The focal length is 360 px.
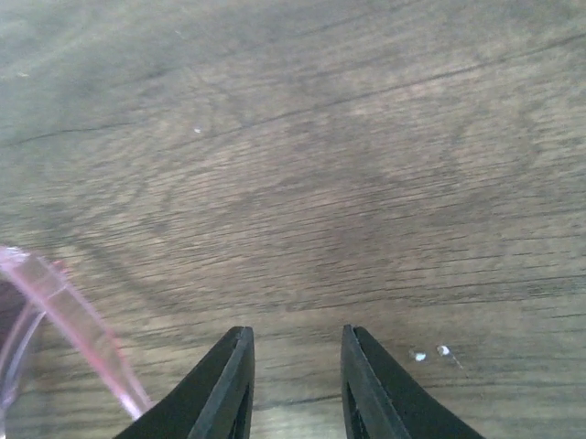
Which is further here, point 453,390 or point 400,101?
point 400,101

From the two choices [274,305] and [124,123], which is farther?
[124,123]

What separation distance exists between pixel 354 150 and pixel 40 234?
0.154 metres

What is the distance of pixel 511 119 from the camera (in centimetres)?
12.9

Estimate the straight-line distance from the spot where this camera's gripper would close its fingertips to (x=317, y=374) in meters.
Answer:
0.036

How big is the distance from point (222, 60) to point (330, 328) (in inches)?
5.18

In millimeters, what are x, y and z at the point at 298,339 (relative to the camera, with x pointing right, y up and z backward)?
(2, -44, -129)

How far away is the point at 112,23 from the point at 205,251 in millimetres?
148

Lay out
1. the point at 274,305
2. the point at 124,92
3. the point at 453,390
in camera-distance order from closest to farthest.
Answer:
1. the point at 453,390
2. the point at 274,305
3. the point at 124,92

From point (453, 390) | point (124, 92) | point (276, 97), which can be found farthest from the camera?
point (124, 92)

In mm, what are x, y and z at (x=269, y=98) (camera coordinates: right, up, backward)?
(-10, 54, -158)

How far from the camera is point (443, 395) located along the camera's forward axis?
0.371 ft

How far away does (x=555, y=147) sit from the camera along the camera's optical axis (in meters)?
0.123

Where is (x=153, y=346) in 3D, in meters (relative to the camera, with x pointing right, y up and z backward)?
(-0.055, -0.051, -0.143)

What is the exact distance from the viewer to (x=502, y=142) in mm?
128

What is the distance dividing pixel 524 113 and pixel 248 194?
10.8 centimetres

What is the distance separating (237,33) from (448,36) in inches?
3.77

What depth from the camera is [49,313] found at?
159 mm

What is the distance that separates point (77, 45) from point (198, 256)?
0.151 meters

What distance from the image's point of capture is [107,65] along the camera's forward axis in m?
0.190

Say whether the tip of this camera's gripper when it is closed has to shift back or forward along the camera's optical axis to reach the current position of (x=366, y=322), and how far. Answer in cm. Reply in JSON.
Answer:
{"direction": "forward", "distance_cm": 2.9}

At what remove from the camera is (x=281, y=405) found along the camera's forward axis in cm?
12.5

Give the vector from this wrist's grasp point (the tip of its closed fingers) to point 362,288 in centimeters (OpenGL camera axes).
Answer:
(2.4, 1.0, -3.3)

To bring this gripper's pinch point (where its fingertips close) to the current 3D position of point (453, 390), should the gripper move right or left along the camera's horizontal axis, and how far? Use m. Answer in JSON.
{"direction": "right", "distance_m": 0.050}

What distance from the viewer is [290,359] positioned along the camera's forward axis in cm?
12.8

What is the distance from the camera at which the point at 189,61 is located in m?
0.176
